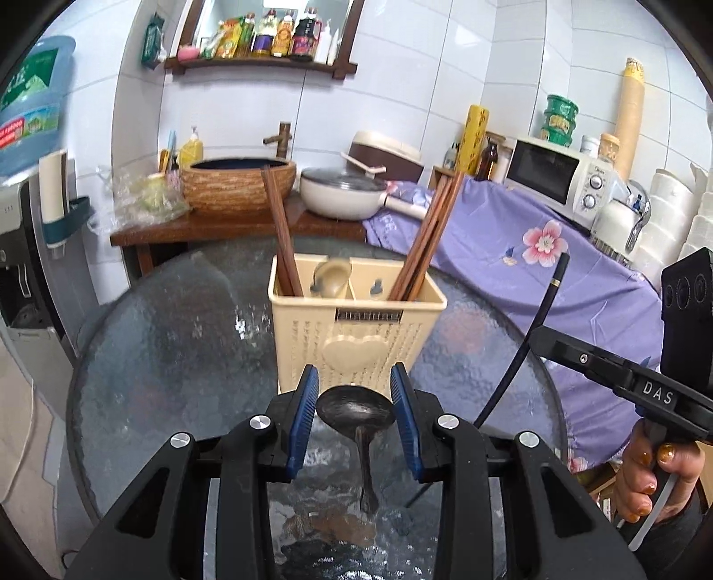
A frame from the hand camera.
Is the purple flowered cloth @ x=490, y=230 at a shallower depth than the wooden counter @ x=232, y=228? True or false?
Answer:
False.
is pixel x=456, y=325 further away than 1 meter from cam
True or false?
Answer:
False.
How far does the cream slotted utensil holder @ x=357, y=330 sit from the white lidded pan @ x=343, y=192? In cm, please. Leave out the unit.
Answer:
61.7
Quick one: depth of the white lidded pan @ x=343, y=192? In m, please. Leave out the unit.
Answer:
0.736
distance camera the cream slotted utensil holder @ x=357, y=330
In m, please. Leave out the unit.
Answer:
0.216
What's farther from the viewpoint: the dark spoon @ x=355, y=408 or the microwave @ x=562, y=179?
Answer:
microwave
